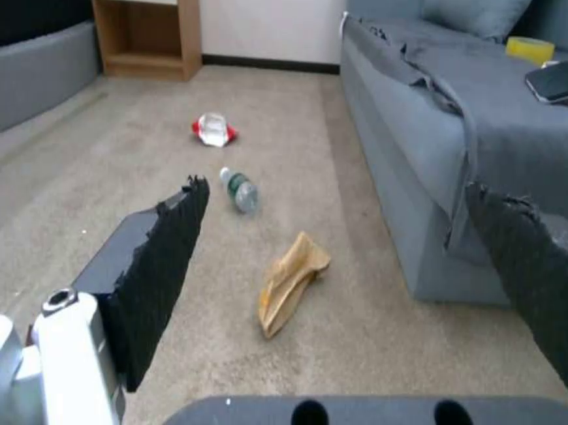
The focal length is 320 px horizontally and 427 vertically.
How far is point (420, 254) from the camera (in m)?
0.617
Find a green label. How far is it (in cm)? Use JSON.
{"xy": [240, 190], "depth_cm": 80.2}
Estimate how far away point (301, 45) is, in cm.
189.4
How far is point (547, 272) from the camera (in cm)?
8.8
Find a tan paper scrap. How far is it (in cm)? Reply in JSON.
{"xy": [289, 281], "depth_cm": 61.0}
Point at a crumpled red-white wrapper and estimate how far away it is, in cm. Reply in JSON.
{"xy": [213, 130], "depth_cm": 110.6}
